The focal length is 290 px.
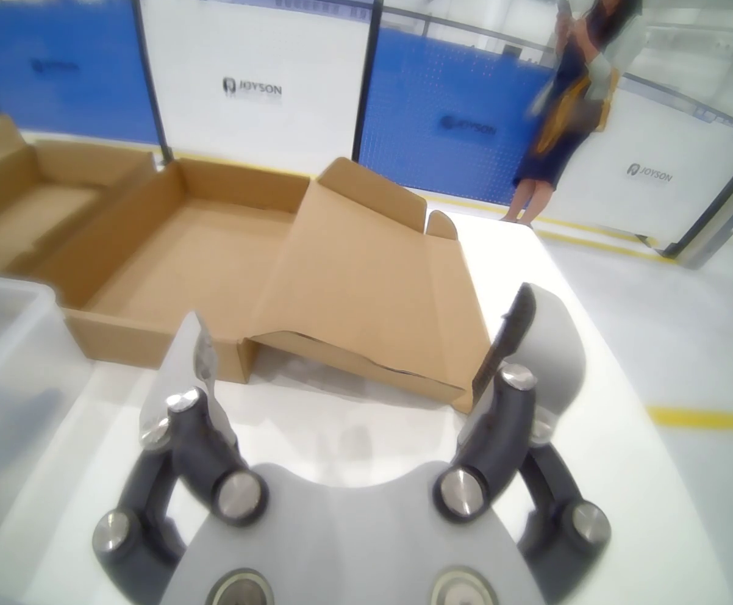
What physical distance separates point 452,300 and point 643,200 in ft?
10.456

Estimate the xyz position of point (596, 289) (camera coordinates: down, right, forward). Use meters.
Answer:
(-0.093, 1.679, 2.120)

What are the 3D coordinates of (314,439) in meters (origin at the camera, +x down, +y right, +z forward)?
(0.121, -0.047, 0.256)

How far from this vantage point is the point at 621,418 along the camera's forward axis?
32.8 cm

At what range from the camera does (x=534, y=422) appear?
0.247 feet

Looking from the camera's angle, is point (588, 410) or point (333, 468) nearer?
point (333, 468)

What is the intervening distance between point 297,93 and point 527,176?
1.682 m

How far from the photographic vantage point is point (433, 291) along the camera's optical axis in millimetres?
403

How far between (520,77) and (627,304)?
1.737m

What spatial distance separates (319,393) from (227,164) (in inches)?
15.08

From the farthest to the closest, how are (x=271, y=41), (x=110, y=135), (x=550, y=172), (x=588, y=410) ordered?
1. (x=110, y=135)
2. (x=550, y=172)
3. (x=271, y=41)
4. (x=588, y=410)

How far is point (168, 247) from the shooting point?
0.387 metres

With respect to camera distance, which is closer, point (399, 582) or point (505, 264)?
point (399, 582)

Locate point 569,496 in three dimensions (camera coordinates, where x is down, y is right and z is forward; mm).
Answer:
(46, 48, 68)

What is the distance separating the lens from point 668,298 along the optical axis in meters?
2.236

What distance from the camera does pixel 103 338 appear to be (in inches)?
9.51

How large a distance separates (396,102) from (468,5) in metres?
0.656

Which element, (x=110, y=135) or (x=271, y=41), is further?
(x=110, y=135)

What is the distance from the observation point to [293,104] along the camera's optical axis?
1958 mm

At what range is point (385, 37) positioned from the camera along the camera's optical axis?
168.6 centimetres

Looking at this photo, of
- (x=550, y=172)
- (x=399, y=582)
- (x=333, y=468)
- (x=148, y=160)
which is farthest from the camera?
(x=550, y=172)

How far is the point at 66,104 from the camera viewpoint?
1.962m

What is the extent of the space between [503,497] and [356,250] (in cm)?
30.0
